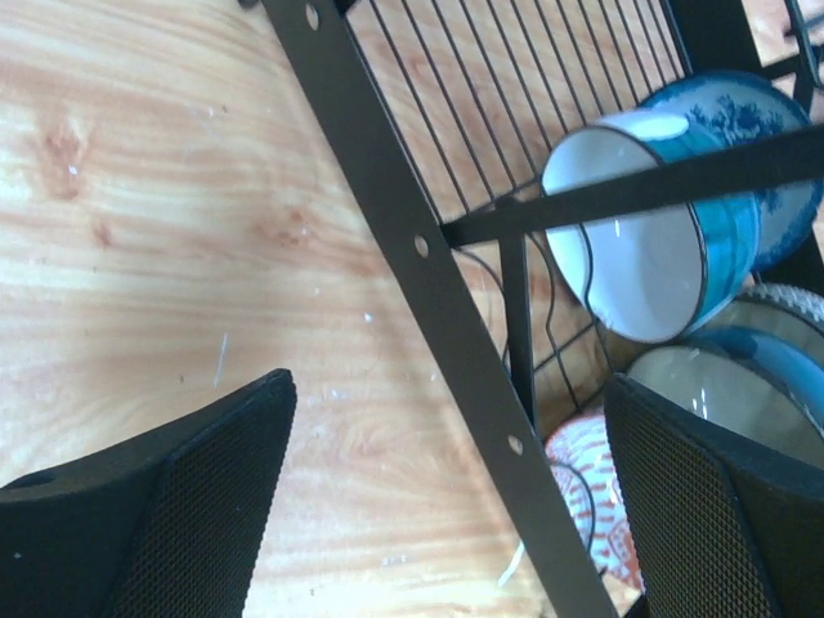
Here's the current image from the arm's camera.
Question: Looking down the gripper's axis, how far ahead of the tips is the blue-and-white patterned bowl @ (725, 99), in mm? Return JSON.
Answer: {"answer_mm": 170}

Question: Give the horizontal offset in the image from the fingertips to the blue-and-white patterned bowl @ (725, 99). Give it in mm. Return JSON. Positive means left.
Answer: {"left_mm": -130}

